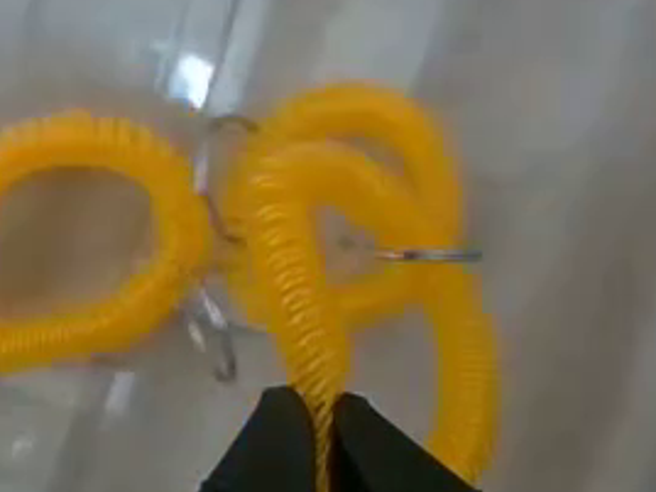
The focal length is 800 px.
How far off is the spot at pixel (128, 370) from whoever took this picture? It's 16.9 centimeters away.
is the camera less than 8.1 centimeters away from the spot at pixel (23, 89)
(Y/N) N
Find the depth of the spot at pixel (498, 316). The spot at pixel (498, 316) sits about 19.7 centimeters away.
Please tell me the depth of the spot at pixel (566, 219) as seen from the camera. The depth is 20.1 centimeters.
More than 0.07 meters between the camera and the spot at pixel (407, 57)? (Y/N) Y
